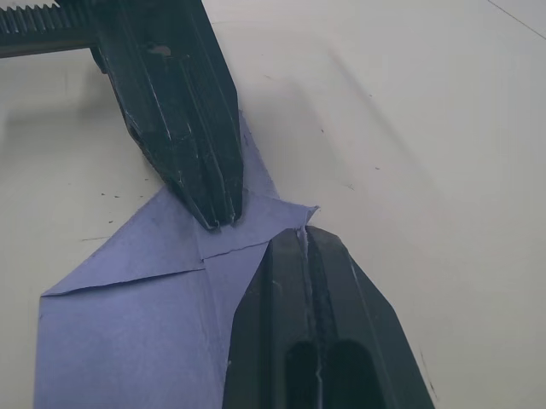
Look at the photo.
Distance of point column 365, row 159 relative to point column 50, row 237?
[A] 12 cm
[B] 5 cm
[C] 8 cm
[A]
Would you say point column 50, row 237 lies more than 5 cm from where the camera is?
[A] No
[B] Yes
[B]
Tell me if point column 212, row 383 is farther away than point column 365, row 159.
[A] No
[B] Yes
[A]
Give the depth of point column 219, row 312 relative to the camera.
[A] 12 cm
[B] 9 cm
[B]
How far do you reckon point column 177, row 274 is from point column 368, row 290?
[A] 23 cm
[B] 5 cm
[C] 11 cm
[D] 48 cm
[B]
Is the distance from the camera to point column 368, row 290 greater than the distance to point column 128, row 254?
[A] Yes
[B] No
[B]
